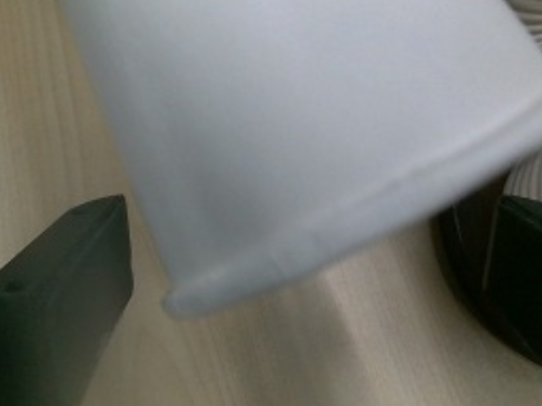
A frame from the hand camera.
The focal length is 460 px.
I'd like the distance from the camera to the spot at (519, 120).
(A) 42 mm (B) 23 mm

A

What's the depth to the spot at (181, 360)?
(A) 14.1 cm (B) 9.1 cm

A

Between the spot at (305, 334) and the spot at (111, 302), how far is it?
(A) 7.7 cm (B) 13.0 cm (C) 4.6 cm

A

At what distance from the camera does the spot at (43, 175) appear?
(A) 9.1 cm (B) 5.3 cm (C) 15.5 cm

C

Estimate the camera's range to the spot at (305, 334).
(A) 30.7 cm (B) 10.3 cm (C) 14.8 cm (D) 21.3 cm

C

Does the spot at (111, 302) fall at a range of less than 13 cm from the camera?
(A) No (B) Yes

B

